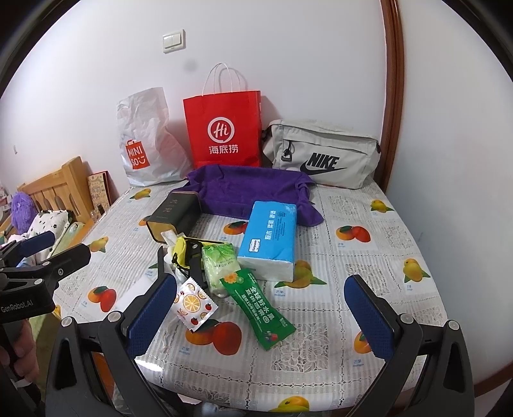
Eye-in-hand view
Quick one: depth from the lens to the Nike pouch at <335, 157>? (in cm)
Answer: About 53.0 cm
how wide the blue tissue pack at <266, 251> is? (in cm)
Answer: About 8.5 cm
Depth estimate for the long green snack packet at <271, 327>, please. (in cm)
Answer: About 25.0 cm
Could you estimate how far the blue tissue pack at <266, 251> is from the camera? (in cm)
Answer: About 30.3 cm
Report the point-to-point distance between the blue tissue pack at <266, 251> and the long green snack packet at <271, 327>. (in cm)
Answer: About 11.7 cm
